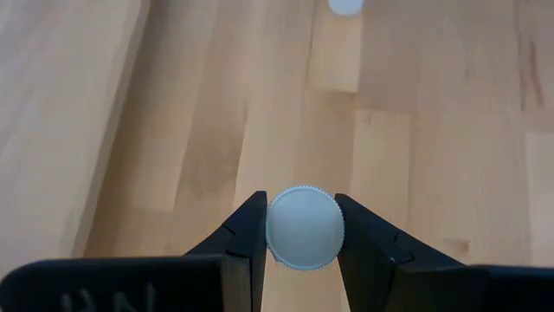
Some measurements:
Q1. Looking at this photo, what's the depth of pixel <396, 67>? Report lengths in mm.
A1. 253 mm

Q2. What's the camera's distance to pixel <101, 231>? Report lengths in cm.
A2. 22.5 cm

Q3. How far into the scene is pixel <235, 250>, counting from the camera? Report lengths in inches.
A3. 2.5 in

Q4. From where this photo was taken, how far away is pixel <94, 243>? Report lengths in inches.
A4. 8.8 in

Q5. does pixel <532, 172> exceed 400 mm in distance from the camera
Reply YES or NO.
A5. NO

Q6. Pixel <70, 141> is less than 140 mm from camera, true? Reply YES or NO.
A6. NO

